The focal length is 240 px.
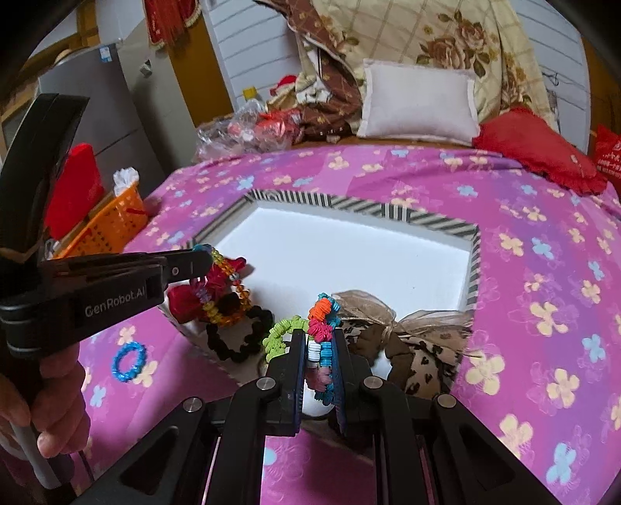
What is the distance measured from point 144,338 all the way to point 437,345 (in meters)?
0.31

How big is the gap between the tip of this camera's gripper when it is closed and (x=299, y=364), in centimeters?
4.4

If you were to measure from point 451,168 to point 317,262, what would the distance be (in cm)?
30.6

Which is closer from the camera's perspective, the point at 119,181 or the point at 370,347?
the point at 370,347

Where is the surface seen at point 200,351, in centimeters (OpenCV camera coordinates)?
(-11.2, 7.5, 21.4)

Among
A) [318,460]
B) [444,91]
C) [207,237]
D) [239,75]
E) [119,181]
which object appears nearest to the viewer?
[318,460]

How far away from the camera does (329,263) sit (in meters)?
0.26

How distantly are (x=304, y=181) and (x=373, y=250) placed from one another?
24.7 cm

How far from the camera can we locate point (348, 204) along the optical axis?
0.915 ft

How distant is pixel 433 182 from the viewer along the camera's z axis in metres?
0.34

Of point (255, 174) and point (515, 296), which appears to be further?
point (255, 174)

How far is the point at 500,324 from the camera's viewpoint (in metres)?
0.16

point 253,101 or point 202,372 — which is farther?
point 253,101

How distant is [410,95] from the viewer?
56.9 centimetres

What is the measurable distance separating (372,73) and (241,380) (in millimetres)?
993

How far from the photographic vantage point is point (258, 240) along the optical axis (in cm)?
31.7

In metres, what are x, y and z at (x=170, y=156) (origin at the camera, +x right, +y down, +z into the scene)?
(-1.034, -0.873, 1.361)

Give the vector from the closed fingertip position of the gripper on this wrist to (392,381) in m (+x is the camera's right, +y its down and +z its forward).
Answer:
(0.052, 0.033, 0.011)

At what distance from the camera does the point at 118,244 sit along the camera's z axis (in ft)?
1.48

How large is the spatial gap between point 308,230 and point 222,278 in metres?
0.13

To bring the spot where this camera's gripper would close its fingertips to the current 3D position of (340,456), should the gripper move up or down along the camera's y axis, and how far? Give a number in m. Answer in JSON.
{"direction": "down", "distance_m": 0.086}

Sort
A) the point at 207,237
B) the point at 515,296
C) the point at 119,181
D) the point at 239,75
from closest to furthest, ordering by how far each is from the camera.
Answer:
the point at 515,296, the point at 207,237, the point at 119,181, the point at 239,75

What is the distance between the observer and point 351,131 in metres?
0.70

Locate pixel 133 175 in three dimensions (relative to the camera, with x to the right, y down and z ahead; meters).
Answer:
(-0.458, -0.258, 0.445)

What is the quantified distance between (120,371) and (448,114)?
95.9 centimetres

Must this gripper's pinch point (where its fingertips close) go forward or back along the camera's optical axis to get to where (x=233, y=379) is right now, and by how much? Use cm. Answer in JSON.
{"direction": "forward", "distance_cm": 5.8}

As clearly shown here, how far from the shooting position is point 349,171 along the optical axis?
413mm
